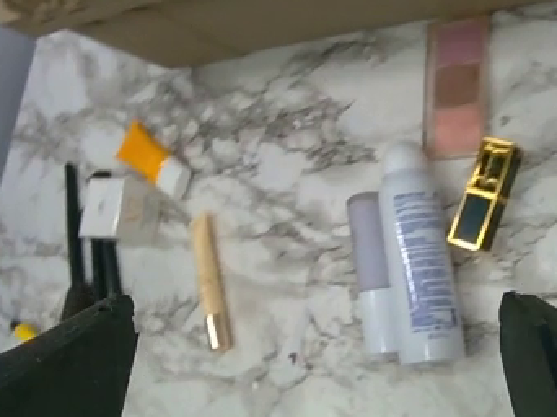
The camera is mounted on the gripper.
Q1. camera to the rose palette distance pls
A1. 46.2 cm.

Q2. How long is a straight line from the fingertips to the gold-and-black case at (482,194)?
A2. 29.3 cm.

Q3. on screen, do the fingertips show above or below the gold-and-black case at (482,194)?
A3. Below.

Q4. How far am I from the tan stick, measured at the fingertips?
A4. 42.7 cm.

